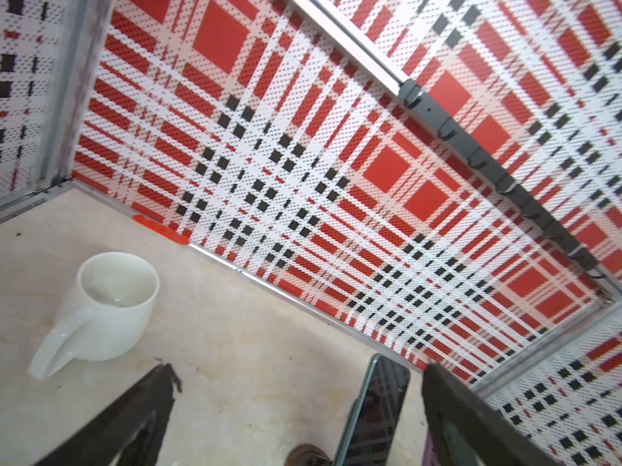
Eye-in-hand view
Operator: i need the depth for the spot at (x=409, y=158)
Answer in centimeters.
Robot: 52.4 cm.
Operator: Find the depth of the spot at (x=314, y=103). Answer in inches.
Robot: 18.2 in.
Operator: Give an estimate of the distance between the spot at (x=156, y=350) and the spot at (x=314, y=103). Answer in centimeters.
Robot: 43.7 cm.
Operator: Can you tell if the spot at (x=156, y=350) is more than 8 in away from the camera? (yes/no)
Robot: Yes.
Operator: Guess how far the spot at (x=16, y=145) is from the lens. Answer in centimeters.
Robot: 37.9 cm.
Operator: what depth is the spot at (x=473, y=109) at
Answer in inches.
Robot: 19.1 in.
